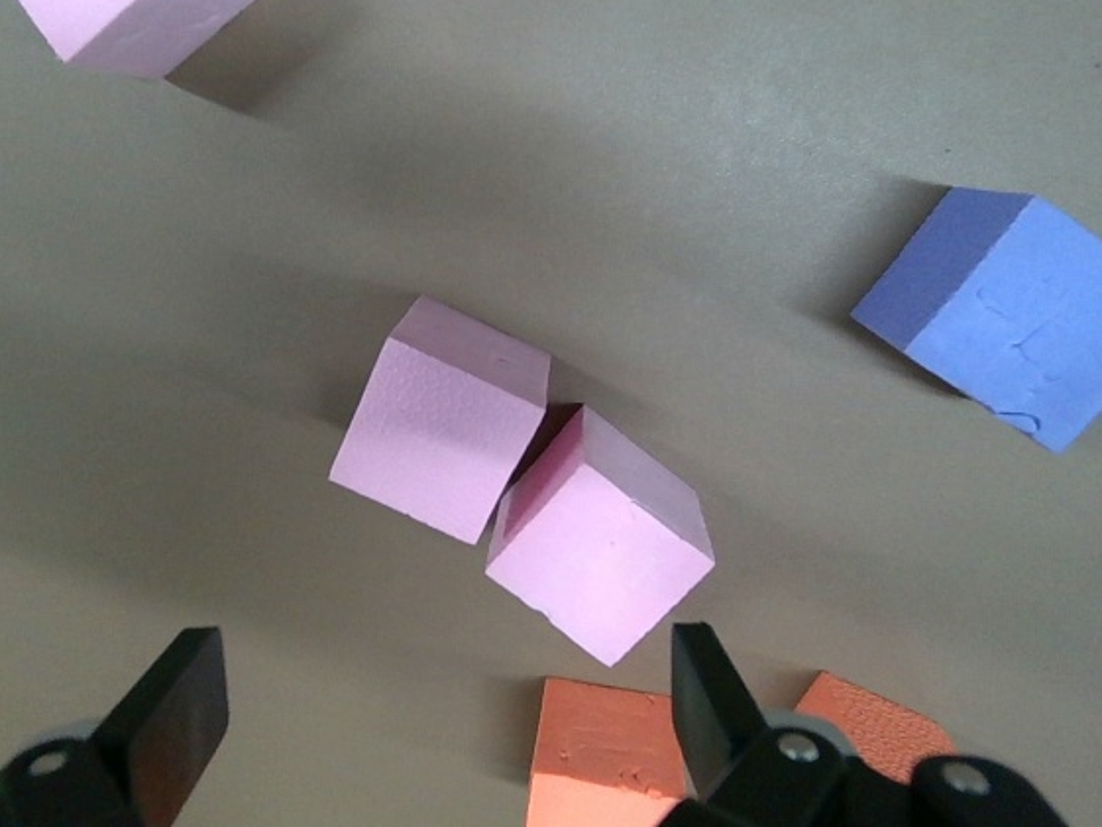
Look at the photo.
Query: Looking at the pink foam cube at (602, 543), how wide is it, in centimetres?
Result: 7.5 cm
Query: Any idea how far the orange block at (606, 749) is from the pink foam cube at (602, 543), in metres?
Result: 0.112 m
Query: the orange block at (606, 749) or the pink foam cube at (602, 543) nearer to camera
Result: the pink foam cube
